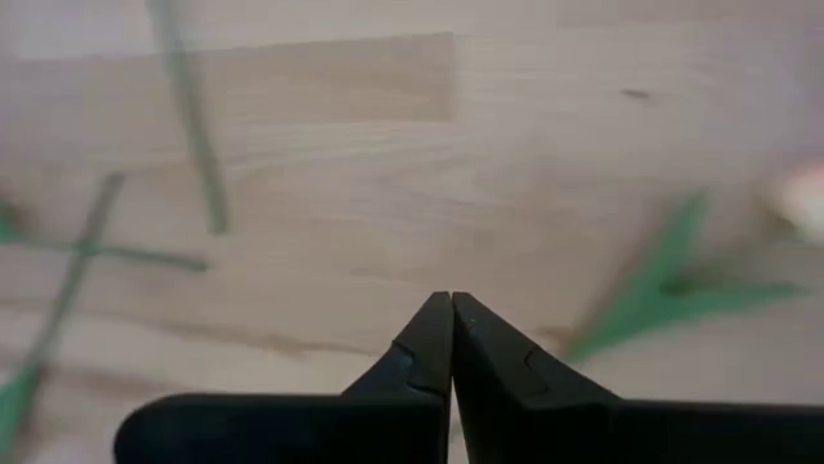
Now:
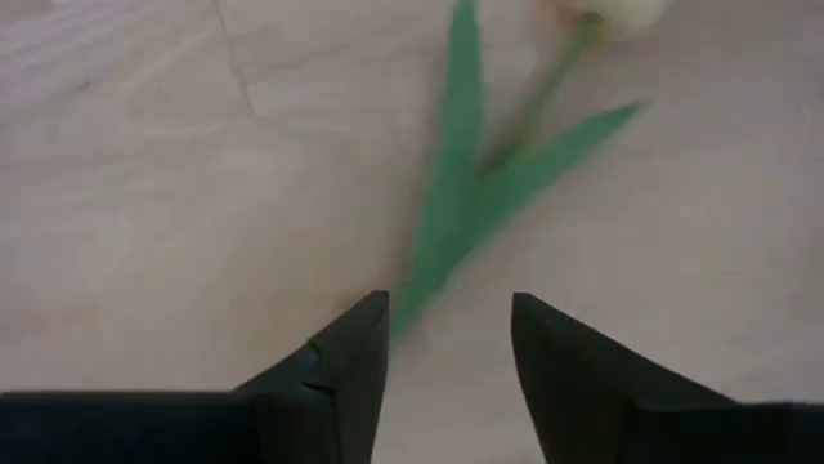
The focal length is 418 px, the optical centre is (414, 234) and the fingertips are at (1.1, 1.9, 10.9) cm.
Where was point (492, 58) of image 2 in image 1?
[711, 225]
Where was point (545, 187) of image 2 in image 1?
[711, 313]
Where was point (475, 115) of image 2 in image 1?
[680, 254]
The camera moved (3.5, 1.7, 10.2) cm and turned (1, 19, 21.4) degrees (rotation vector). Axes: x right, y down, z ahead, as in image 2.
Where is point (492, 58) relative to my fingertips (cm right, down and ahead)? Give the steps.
Same point in image 1: (711, 225)
Lens distortion: small
Without the rotation = (711, 225) rotated by (-1, -19, -21.4) degrees = (521, 164)
Parallax in y = 164 - 58 = 106 px
Pixels from centre = 164 - 234 = -70 px
Depth = (focal length * move down - pixels from centre * move ahead) / parallax = (418 * 1.7 - (-70) * 10.2) / 106 = (710.6 - (-714)) / 106 = 1424.6 / 106 = 13.4 cm
Right of the camera = (x - centre x) * depth / focal length = (492 - 414) * 13.4 / 418 = 2.5 cm
Down from the camera = (y - centre y) * depth / focal length = (58 - 234) * 13.4 / 418 = -5.6 cm
Offset = (right, down, depth) - fingertips = (2.5, -5.6, 13.4) - (1.1, 1.9, 10.9) = (1.4, -7.5, 2.5) cm
Between the fingers? no
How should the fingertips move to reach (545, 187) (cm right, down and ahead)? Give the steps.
Same point in image 1: (711, 313)
Lens distortion: small
Without the rotation = (711, 313) rotated by (-1, -19, -21.4) degrees = (547, 234)
Parallax in y = 234 - 187 = 47 px
Pixels from centre = 234 - 234 = 0 px
Depth = (focal length * move down - pixels from centre * move ahead) / parallax = (418 * 1.7 - 0 * 10.2) / 47 = (710.6 - 0) / 47 = 710.6 / 47 = 15.1 cm
Right of the camera = (x - centre x) * depth / focal length = (545 - 414) * 15.1 / 418 = 4.7 cm
Down from the camera = (y - centre y) * depth / focal length = (187 - 234) * 15.1 / 418 = -1.7 cm
Offset = (right, down, depth) - fingertips = (4.7, -1.7, 15.1) - (1.1, 1.9, 10.9) = (3.6, -3.6, 4.2) cm
Between the fingers? no
